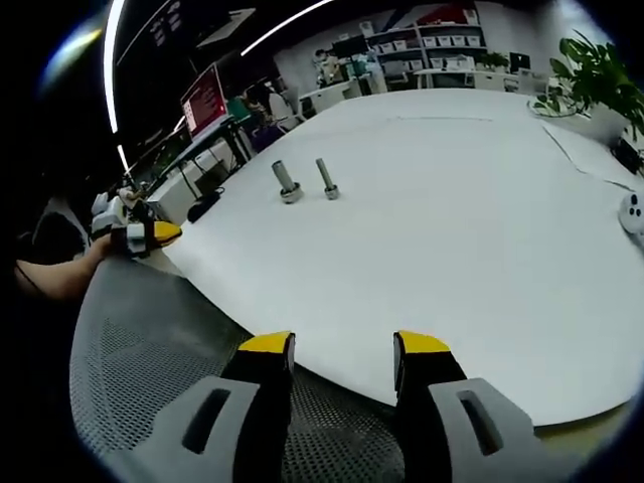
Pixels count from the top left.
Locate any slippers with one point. No slippers in view, so I can't say.
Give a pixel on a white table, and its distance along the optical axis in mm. (473, 231), 175 millimeters
